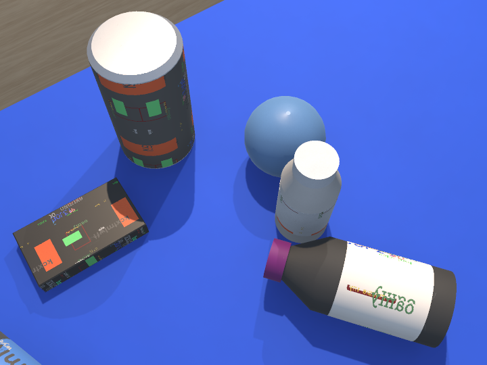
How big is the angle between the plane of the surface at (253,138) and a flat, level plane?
62°

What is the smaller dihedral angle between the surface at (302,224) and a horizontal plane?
90°

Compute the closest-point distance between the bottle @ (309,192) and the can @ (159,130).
9.1 centimeters

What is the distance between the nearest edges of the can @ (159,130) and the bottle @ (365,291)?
11.3 centimeters

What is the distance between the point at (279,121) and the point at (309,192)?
7.1 centimeters

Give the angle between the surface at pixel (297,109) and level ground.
16°

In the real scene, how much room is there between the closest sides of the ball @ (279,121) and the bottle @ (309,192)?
0.5 centimeters

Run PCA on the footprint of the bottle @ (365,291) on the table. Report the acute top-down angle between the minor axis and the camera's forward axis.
17°

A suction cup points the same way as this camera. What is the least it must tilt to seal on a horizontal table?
28°

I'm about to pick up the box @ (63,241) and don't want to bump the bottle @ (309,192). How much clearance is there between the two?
10.3 centimeters

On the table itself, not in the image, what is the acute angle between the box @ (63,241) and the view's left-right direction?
34°

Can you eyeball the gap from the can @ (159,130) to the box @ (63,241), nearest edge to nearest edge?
2.3 centimeters

